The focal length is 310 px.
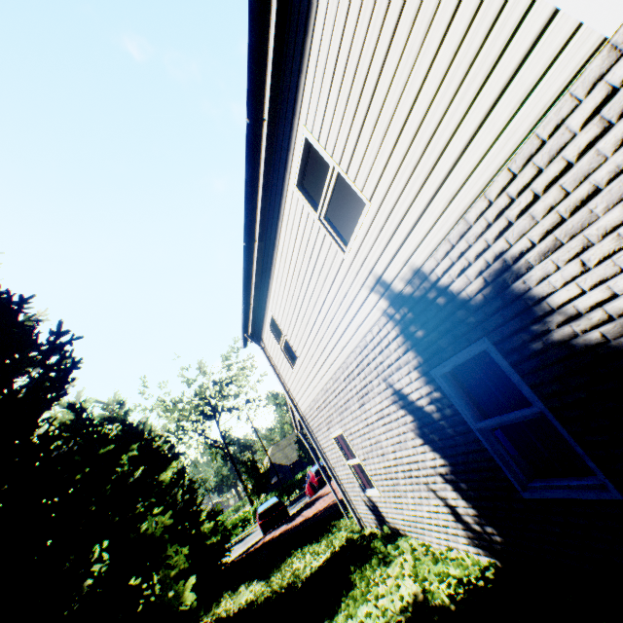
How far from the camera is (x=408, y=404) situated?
4578 mm

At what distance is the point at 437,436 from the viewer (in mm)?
4270

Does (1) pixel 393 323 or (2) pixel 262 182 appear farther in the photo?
(2) pixel 262 182

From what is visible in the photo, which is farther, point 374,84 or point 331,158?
point 331,158

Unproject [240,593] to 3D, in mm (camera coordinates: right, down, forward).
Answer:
(-2459, 9817, 10852)

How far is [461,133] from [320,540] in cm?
1169

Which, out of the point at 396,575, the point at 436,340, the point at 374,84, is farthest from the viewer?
the point at 396,575

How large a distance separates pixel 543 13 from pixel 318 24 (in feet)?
7.76

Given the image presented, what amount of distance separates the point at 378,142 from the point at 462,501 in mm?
4758

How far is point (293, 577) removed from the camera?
9188mm

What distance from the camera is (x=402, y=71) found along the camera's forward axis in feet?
8.98

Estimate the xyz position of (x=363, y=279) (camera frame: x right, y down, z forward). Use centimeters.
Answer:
(73, -44, 437)

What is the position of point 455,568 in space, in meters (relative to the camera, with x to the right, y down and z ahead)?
(2.10, 3.76, 4.55)

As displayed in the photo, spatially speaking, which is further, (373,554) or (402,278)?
(373,554)

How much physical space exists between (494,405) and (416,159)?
2905 millimetres

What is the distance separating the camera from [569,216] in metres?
2.11

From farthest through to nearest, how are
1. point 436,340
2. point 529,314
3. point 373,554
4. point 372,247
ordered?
point 373,554
point 372,247
point 436,340
point 529,314

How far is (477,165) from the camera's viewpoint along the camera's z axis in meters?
2.50

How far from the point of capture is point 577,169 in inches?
78.3

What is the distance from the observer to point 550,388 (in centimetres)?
268

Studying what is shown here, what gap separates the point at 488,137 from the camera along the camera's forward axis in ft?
7.73

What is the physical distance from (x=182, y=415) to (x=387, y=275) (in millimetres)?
44357

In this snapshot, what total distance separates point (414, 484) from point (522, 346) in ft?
12.1
